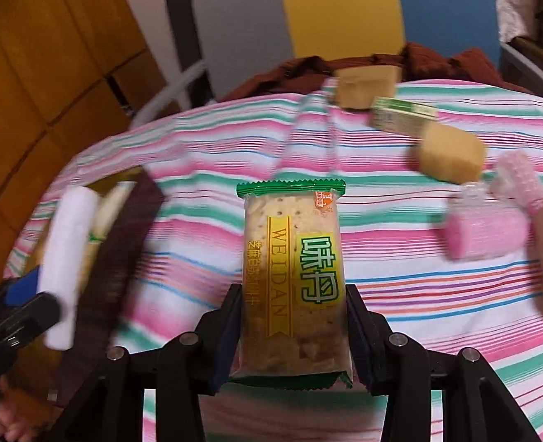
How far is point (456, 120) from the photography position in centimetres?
23.8

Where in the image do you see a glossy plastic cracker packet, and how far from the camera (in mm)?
(294,285), 109 mm

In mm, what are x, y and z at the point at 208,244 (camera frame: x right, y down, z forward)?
(-56, 21, 222)

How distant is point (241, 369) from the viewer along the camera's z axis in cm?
9.1

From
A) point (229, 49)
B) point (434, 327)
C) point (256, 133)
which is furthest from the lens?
point (229, 49)

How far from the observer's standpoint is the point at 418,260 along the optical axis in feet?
0.52

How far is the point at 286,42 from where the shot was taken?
72.1cm

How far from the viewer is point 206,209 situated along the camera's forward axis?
0.806ft

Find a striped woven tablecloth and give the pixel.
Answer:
(397,306)

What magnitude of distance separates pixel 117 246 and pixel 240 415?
0.599 ft

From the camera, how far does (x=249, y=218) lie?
0.432 feet

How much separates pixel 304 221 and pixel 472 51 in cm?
46.7

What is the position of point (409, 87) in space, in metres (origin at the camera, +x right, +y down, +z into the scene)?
(0.196, -0.195, 0.294)

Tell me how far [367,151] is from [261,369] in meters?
0.22

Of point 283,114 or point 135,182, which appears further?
point 283,114

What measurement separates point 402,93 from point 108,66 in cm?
128.1

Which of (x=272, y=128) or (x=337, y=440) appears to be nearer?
(x=337, y=440)

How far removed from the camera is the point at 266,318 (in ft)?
0.34

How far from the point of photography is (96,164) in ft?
1.66
